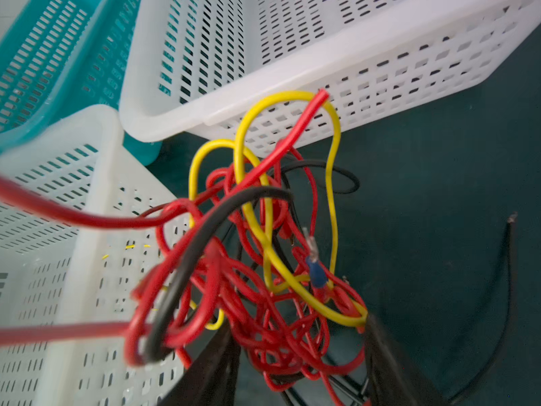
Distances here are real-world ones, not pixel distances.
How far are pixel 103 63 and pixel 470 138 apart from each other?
1.004ft

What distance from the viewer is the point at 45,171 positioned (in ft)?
0.686

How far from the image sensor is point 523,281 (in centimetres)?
10.9

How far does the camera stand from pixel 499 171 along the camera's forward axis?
128 millimetres

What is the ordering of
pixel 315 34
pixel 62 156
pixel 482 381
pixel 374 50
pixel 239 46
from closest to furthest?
pixel 374 50
pixel 482 381
pixel 62 156
pixel 315 34
pixel 239 46

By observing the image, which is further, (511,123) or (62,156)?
(62,156)

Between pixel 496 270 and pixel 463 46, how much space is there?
119 mm

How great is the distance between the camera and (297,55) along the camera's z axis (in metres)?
0.095

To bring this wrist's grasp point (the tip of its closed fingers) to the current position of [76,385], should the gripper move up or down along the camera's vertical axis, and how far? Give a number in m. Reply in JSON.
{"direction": "down", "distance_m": 0.019}

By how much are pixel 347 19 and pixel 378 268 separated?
232 mm

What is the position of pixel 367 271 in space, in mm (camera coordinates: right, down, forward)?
(68, 44, 151)

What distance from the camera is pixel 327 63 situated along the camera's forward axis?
0.284 feet

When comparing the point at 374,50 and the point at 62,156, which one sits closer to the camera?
the point at 374,50

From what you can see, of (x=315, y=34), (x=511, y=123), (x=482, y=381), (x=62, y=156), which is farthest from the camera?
(x=315, y=34)

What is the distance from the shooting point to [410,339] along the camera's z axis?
0.128 m

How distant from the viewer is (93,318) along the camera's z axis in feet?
0.373

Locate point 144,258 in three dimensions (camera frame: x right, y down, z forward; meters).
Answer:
(-0.080, 0.033, 0.162)

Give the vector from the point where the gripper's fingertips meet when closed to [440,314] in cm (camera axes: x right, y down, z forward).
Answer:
(8.8, 1.5, 2.9)

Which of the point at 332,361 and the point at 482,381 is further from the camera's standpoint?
the point at 332,361

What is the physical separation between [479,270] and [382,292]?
5.7 cm

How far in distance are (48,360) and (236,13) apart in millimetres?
324

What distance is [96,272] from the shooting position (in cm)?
11.4

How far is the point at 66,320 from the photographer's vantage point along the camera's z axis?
107 millimetres

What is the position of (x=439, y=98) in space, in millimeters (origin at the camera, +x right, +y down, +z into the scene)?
(132, -76, 159)

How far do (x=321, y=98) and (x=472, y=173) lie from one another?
0.458 feet

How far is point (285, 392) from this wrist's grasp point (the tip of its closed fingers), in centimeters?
9.2

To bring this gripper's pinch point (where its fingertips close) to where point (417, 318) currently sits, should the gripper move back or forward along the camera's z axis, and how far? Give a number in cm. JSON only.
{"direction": "forward", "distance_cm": 3.4}
